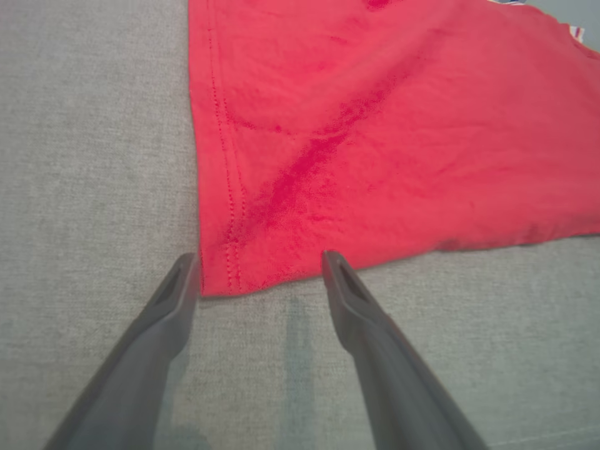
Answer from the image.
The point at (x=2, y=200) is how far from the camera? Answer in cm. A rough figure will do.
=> 11 cm
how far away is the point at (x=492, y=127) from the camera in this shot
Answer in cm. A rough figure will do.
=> 21 cm
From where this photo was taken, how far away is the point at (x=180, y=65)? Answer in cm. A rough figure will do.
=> 17 cm
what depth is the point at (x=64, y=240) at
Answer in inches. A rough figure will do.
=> 4 in
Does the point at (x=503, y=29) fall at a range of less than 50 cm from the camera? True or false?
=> true
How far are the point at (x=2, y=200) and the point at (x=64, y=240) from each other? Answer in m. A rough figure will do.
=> 0.03 m
